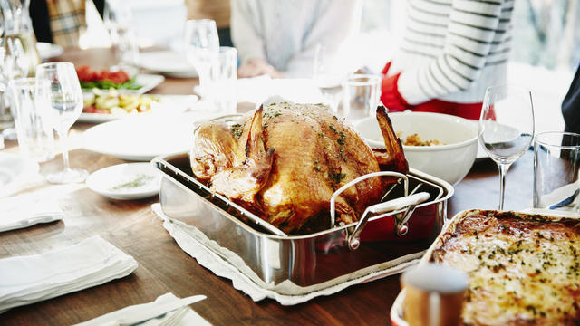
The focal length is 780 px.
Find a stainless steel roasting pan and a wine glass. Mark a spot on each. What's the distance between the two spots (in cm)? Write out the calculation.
Stainless steel roasting pan: at (306, 248), depth: about 101.3 cm
Wine glass: at (506, 127), depth: about 123.5 cm
Difference across the image: about 36.1 cm
Depth difference = 123.5 - 101.3 = 22.2 cm
Distance = sqrt(difference across the image^2 + depth difference^2) = sqrt(36.1^2 + 22.2^2) = 42.4 cm
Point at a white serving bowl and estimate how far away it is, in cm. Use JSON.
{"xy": [430, 129], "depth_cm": 149.1}
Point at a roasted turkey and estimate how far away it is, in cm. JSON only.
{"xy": [294, 164], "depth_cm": 112.2}
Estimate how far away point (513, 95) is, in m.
1.23
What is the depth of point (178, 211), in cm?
122.1
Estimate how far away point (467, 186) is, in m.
1.39
